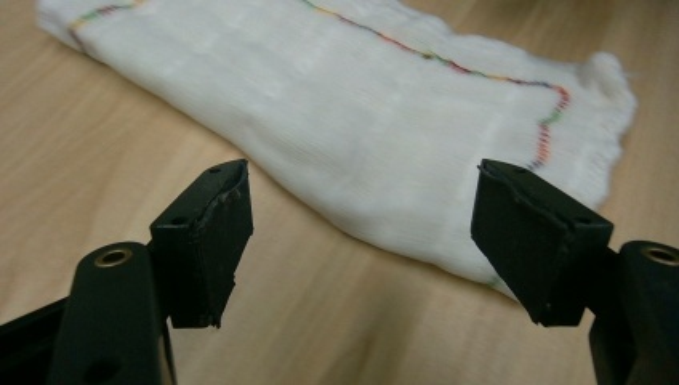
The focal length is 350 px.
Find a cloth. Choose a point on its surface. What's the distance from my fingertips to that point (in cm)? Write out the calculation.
Where the fingertips would meet: at (370, 198), depth ~ 11.2 cm
Cloth: at (365, 101), depth ~ 16.5 cm
Forward = object depth - fingertip depth = 16.5 - 11.2 = 5.3 cm
Right of the fingertips ~ 0.3 cm
Down from the fingertips ~ -4.5 cm
Total distance = sqrt(forward**2 + right**2 + down**2) = sqrt(5.3**2 + 0.3**2 + (-4.5)**2) = 7.0 cm
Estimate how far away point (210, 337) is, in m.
0.12
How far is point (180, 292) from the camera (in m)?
0.07
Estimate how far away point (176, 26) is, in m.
0.19
